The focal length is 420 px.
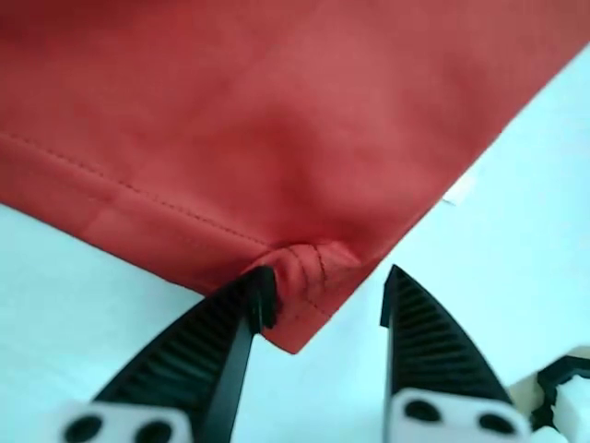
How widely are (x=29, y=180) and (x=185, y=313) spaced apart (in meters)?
0.07

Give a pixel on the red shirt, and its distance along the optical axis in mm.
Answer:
(277, 120), 125 mm

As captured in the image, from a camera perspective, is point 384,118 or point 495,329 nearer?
point 384,118

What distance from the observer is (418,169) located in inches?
5.21

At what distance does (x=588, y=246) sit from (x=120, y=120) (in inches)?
6.47

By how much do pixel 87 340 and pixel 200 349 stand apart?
0.08 meters

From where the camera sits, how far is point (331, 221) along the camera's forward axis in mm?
136

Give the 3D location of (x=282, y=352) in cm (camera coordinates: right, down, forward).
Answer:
(-0.5, 5.1, 16.3)

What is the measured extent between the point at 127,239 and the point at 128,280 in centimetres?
1.5

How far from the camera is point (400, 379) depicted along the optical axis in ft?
0.28

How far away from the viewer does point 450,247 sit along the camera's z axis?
14.6 centimetres

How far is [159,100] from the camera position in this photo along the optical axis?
4.81 inches

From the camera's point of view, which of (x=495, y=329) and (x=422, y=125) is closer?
(x=422, y=125)

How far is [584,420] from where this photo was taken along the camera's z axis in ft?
0.56

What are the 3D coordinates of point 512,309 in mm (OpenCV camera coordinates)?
(84, 34, 162)

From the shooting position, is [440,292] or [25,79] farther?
[440,292]

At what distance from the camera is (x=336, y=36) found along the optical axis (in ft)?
0.39

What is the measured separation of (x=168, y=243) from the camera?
0.446ft
